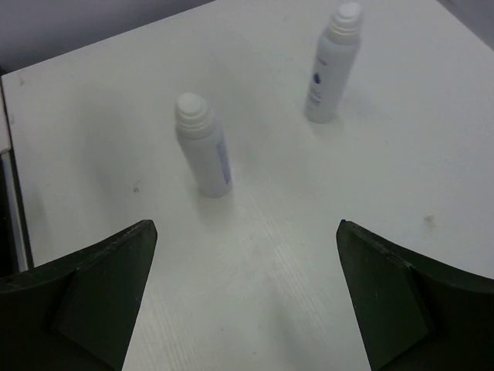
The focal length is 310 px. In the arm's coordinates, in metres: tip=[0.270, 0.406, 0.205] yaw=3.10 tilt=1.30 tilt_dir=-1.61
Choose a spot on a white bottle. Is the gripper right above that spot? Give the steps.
White bottle: pixel (338, 45)
Going straight down, the gripper lands at: (251, 282)
Error right in the image ≈ 0.090 m
Error up in the image ≈ 0.205 m
Image right, in the arm's axes = (cos(yaw), sin(yaw)) = (cos(3.10), sin(3.10)) = (-0.999, 0.042)
Image up, in the arm's axes = (-sin(yaw), cos(yaw)) = (-0.042, -0.999)
Move = error right · image right + error up · image up = 0.090 · (-0.999, 0.042) + 0.205 · (-0.042, -0.999) = (-0.099, -0.201) m
Goal = tip + move = (0.270, 0.406) + (-0.099, -0.201) = (0.171, 0.205) m
Distance to move = √((-0.099)² + (-0.201)²) = 0.224 m
Lined up (within 0.02 m)? 0.224 ≥ 0.02, so no
